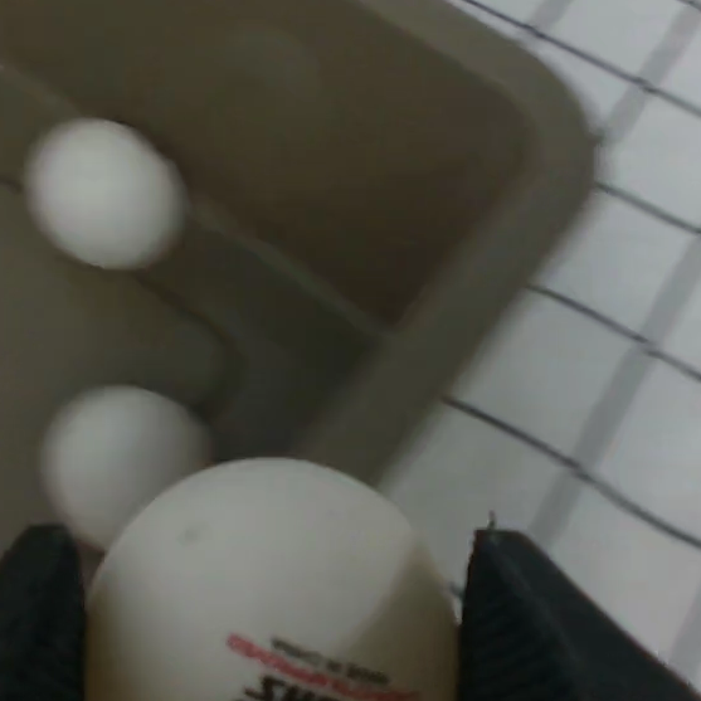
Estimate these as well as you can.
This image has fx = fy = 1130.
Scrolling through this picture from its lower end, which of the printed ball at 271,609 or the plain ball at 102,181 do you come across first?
The printed ball.
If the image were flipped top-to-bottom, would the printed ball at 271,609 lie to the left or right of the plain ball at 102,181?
Right.
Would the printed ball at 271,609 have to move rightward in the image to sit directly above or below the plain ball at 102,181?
No.
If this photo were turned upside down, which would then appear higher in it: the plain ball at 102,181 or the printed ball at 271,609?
The printed ball.
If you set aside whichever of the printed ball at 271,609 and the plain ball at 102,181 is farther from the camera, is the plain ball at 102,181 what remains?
No.
